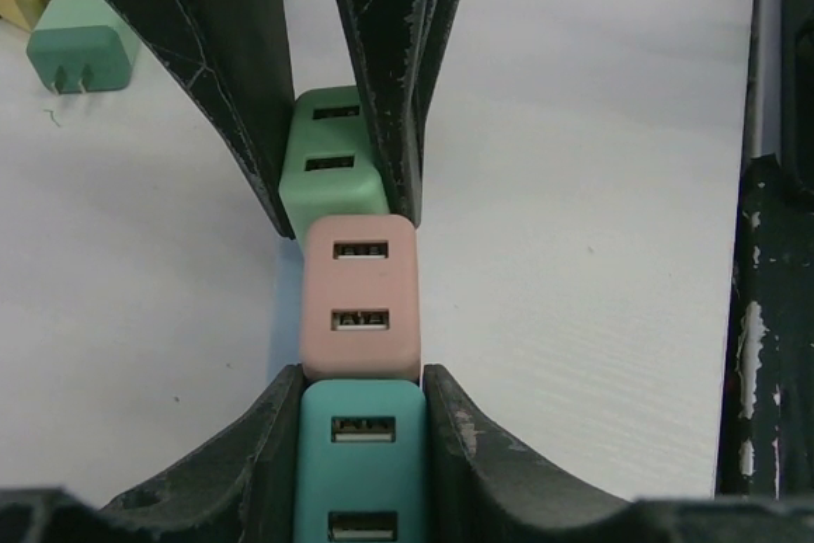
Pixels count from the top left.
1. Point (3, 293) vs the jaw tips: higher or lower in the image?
Higher.
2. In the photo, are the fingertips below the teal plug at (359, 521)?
No.
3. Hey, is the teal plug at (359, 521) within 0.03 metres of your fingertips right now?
No.
